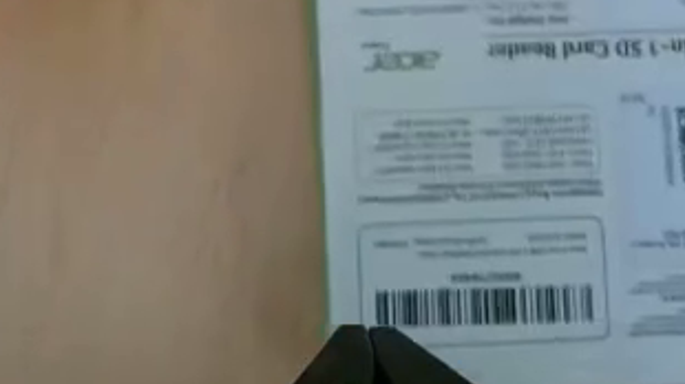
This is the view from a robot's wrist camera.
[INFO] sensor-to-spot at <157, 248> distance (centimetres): 13.0
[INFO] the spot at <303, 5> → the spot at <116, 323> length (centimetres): 7.0
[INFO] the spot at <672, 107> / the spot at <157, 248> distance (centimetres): 9.7
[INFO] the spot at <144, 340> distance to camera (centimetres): 12.7
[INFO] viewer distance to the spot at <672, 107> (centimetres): 13.5
